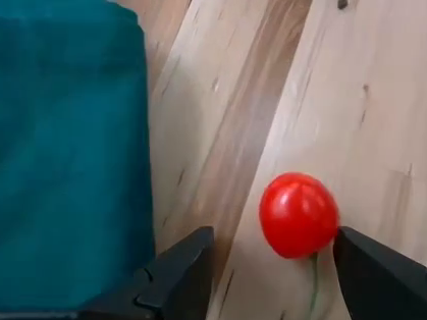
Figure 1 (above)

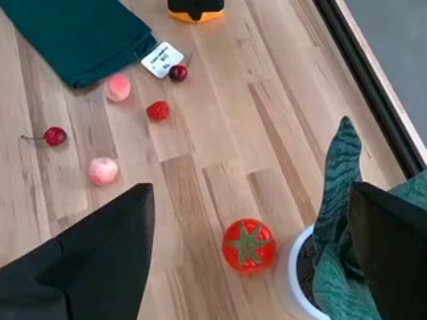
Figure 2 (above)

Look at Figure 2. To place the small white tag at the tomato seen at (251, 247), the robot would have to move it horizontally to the right in the image.
